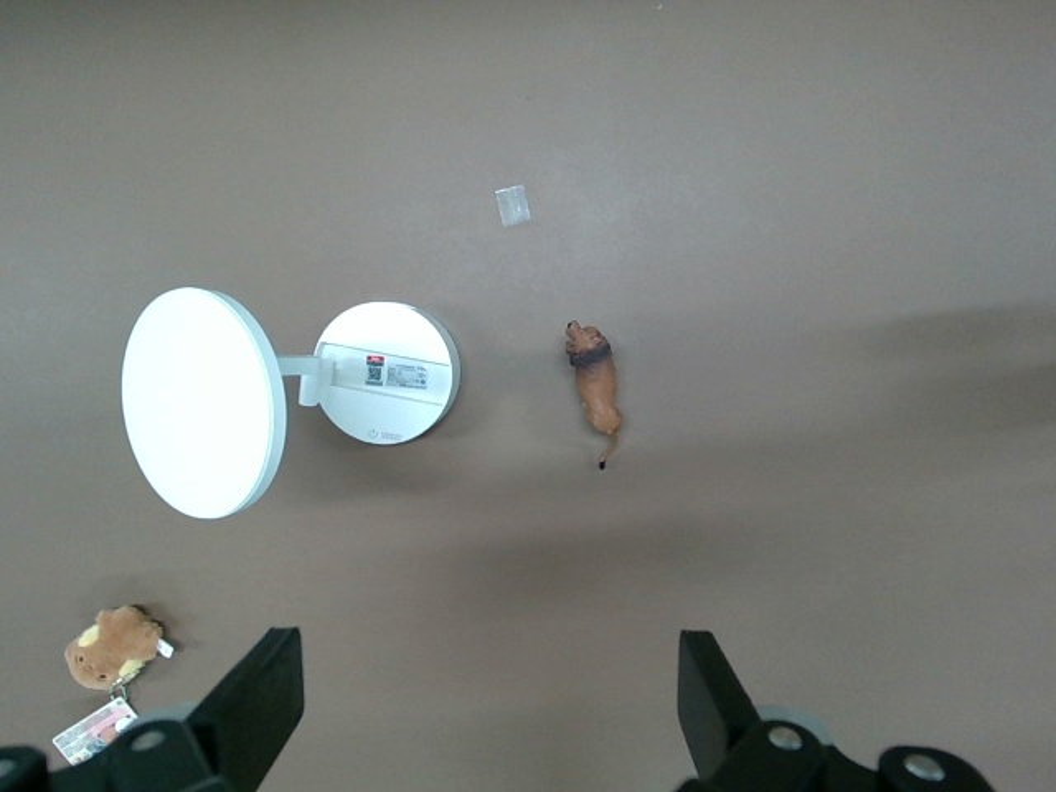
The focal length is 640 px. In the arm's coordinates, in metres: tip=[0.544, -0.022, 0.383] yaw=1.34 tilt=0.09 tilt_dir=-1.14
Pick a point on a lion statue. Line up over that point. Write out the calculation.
Lion statue: at (593, 385)
Where the gripper would land: (554, 409)
Gap right in the image ≈ 0.032 m
Gap up in the image ≈ 0.025 m
Image right, in the arm's axes = (cos(yaw), sin(yaw)) = (cos(1.34), sin(1.34)) = (0.229, 0.973)
Image up, in the arm's axes = (-sin(yaw), cos(yaw)) = (-0.973, 0.229)
Move = gap right * image right + gap up * image up = 0.032 * (0.229, 0.973) + 0.025 * (-0.973, 0.229) = (-0.017, 0.037) m
Goal = tip + move = (0.544, -0.022) + (-0.017, 0.037) = (0.527, 0.015) m
Length of the move = sqrt((-0.017)^2 + 0.037^2) = 0.041 m
Lined up already (within 0.02 m)? 0.041 >= 0.02, so no
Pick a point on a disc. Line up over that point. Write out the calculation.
Disc: at (381, 372)
Where the gripper would land: (554, 409)
Gap right in the image ≈ -0.141 m
Gap up in the image ≈ 0.037 m
Image right, in the arm's axes = (cos(yaw), sin(yaw)) = (cos(1.34), sin(1.34)) = (0.229, 0.973)
Image up, in the arm's axes = (-sin(yaw), cos(yaw)) = (-0.973, 0.229)
Move = gap right * image right + gap up * image up = -0.141 * (0.229, 0.973) + 0.037 * (-0.973, 0.229) = (-0.068, -0.129) m
Goal = tip + move = (0.544, -0.022) + (-0.068, -0.129) = (0.476, -0.151) m
Length of the move = sqrt((-0.068)^2 + (-0.129)^2) = 0.146 m
Lined up already (within 0.02 m)? 0.146 >= 0.02, so no
